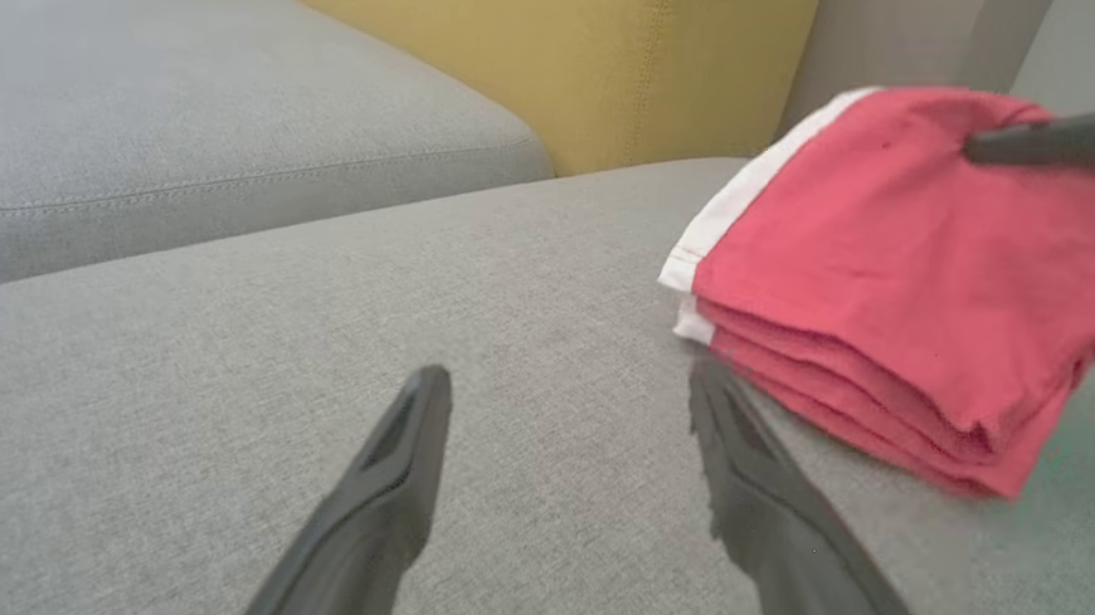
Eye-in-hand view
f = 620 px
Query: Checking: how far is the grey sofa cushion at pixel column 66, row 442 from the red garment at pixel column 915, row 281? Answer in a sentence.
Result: The distance of the grey sofa cushion at pixel column 66, row 442 from the red garment at pixel column 915, row 281 is about 30.5 cm.
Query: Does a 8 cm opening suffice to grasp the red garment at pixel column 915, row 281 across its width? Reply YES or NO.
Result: NO.
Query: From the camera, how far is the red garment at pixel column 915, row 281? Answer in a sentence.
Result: The distance between the lens and the red garment at pixel column 915, row 281 is 23.7 cm.
